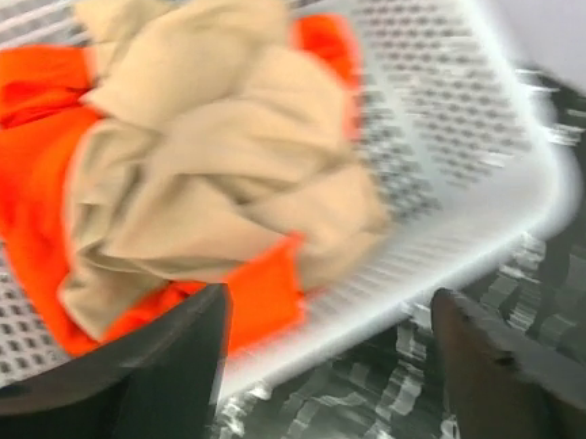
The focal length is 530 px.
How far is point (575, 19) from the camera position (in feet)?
1.224

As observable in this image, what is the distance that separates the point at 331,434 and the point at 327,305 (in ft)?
0.365

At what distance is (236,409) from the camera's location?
0.362 metres

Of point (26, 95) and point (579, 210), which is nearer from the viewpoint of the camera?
point (26, 95)

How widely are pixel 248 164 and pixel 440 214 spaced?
16.4 centimetres

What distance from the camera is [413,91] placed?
39.6cm

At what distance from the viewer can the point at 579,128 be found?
0.429 metres

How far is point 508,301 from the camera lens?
15.41 inches

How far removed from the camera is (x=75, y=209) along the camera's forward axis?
12.08 inches

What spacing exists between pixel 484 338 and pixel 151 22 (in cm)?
30.3

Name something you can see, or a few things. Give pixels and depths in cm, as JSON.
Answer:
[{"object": "white basket", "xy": [499, 198], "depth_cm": 33.9}, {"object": "crumpled tan t-shirt", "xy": [215, 164], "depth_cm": 29.7}]

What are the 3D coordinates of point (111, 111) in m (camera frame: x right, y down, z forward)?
(-0.108, -0.064, 0.328)

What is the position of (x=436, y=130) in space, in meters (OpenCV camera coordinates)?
(0.107, -0.066, 0.387)

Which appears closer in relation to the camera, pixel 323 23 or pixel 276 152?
pixel 276 152

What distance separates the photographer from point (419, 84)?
1.275 feet

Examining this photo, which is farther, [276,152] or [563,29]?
[563,29]

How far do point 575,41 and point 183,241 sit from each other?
328 mm

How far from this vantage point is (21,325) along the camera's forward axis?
1.011ft
